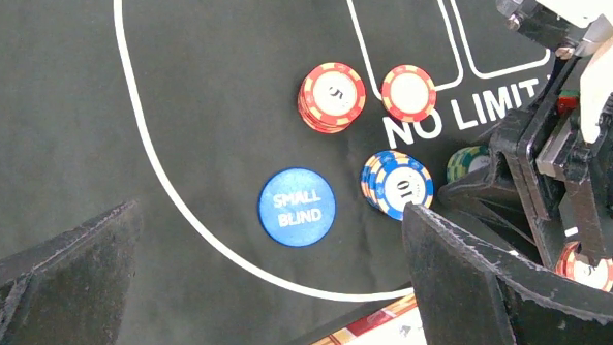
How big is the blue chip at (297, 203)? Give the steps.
Actual size ≈ 4.8 cm
Edges: (297, 168), (297, 246)
Apparent size = 246 − 168 = 78 px
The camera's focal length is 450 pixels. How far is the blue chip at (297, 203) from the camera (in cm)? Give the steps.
Depth = focal length × actual size / apparent size = 450 × 4.8 / 78 = 27.7 cm
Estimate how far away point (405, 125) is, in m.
0.304
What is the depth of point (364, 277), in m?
0.285
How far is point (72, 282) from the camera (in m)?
0.099
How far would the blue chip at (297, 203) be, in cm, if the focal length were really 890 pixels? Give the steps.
Depth = focal length × actual size / apparent size = 890 × 4.8 / 78 = 54.8 cm
